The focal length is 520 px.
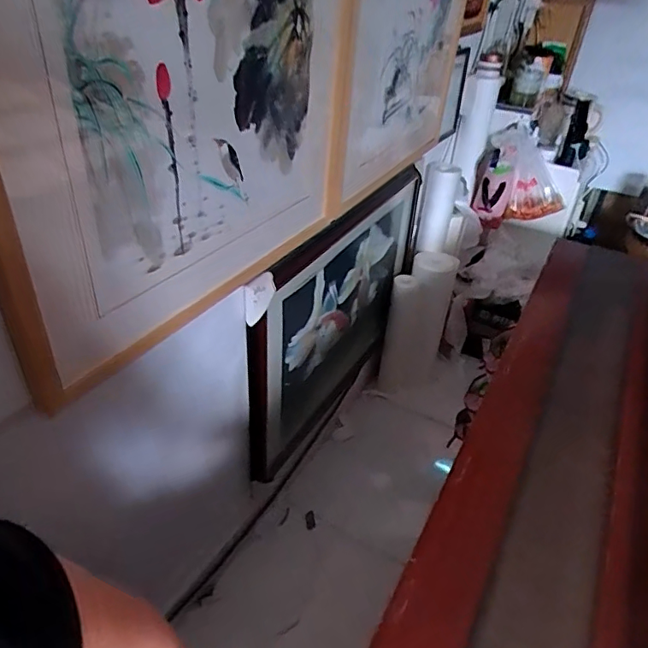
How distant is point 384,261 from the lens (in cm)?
177.1

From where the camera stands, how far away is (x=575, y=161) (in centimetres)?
202.9

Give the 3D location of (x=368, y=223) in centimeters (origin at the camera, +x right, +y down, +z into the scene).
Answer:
(13.1, -29.3, 150.2)

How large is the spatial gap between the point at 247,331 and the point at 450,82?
1131mm

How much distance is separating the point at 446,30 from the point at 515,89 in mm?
653

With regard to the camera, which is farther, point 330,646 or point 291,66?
point 330,646

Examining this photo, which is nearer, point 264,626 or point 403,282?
point 264,626

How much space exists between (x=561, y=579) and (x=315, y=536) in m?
0.989

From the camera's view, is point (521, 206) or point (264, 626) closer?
point (264, 626)

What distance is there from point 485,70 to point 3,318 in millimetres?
1854

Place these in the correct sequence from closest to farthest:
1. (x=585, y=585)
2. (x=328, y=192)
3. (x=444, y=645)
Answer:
(x=444, y=645), (x=585, y=585), (x=328, y=192)

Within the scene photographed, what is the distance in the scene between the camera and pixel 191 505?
130.3 centimetres

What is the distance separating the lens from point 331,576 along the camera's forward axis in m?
1.468

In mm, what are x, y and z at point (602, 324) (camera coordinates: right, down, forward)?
(611, 1, 1131)

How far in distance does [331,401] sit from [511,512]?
1.064m

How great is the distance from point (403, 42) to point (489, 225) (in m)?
1.083

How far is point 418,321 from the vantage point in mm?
1941

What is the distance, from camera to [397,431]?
2.131 m

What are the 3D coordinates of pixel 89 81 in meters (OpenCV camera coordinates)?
(-0.269, -0.278, 0.591)

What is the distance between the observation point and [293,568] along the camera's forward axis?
1.472 meters

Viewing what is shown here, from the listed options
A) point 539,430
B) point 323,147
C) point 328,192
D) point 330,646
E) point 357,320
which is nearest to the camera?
point 539,430

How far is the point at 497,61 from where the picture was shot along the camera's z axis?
1976 mm

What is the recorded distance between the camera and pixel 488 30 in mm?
1833
